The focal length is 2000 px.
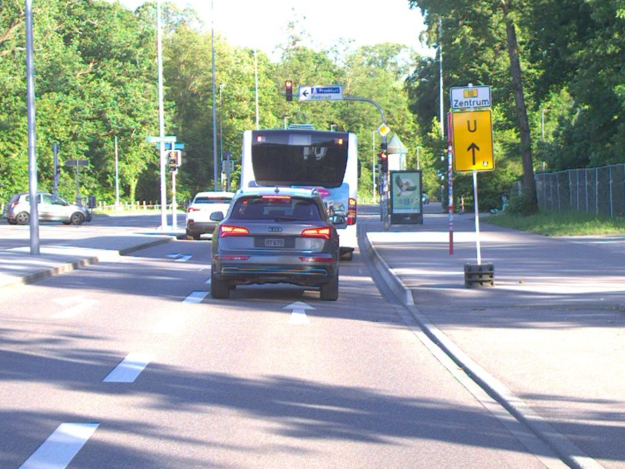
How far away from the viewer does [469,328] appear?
23785 millimetres

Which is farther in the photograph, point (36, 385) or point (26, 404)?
point (36, 385)

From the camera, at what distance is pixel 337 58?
78815mm

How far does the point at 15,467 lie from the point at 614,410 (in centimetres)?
491

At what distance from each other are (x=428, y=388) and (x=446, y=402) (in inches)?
48.9

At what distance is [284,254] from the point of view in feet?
93.3

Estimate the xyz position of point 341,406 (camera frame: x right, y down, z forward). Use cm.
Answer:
(22, 130, 1523)

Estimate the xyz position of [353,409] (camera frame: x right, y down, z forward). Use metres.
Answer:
(0.31, 1.30, 14.94)

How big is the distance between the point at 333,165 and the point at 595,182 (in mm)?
37329

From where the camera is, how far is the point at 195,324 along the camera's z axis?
2396 centimetres

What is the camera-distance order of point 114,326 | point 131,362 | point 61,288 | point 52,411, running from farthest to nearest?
point 61,288 > point 114,326 > point 131,362 > point 52,411

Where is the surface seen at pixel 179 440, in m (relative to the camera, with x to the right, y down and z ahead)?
(-0.85, 1.31, 12.80)

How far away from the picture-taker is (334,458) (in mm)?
12111

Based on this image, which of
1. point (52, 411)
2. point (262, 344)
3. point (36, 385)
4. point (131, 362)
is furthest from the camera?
point (262, 344)

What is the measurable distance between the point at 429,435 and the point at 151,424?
1912 millimetres

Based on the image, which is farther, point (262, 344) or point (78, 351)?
point (262, 344)

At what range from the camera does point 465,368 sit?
18745mm

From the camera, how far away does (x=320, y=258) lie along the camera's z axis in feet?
93.7

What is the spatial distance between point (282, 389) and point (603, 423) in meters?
3.48

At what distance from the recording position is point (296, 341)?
22038mm

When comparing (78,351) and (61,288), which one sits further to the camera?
(61,288)

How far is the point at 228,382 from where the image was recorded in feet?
55.3

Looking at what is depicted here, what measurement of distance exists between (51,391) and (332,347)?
5755 millimetres
